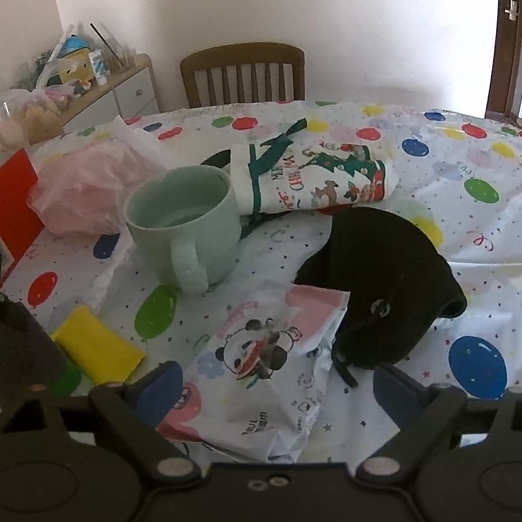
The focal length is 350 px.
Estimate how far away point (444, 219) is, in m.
0.310
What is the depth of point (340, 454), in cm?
17.9
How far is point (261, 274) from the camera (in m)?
0.276
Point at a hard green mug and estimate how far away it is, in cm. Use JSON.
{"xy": [189, 227], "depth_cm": 21.5}
